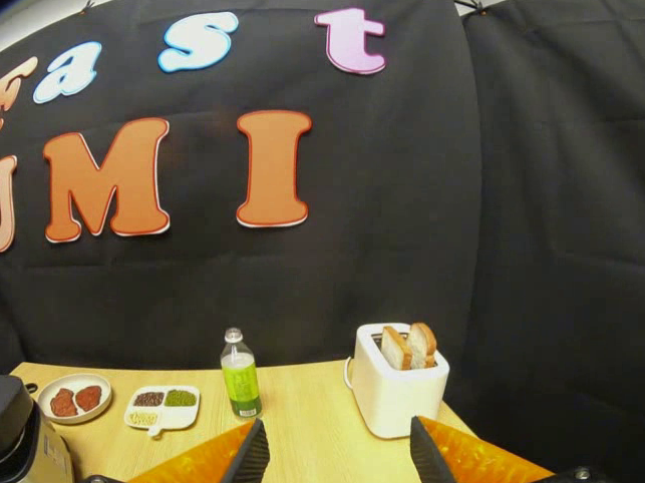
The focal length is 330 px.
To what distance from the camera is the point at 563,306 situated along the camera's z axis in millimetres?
568

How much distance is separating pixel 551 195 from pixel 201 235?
2.721ft

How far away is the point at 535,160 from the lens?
65.5 cm

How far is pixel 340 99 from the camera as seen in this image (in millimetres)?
720

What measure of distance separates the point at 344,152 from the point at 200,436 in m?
0.751

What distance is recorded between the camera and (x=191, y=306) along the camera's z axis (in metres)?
0.722

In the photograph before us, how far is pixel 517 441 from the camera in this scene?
0.583m

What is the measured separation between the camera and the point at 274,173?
71.6 cm

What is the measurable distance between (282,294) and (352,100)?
1.862 feet

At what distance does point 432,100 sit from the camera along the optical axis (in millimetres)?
768

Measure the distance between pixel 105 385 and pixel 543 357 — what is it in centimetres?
105.0

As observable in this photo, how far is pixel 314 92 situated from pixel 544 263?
715mm

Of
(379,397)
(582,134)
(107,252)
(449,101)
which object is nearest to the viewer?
(379,397)

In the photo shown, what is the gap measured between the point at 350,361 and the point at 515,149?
77.2cm

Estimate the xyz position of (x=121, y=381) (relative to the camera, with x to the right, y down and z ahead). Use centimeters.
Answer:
(-51.0, 37.3, 61.5)

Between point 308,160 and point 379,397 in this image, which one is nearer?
point 379,397

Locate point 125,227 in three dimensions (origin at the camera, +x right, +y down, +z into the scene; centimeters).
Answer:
(-46.7, -5.1, 66.4)

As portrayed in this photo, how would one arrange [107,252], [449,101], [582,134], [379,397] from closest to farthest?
1. [379,397]
2. [582,134]
3. [107,252]
4. [449,101]

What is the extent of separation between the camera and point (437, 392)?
438mm

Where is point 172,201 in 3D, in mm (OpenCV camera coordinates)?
(-345, -112, 681)

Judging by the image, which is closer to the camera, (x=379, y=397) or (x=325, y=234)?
(x=379, y=397)

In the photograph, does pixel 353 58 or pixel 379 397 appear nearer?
pixel 379 397

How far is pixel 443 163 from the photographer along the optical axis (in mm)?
795
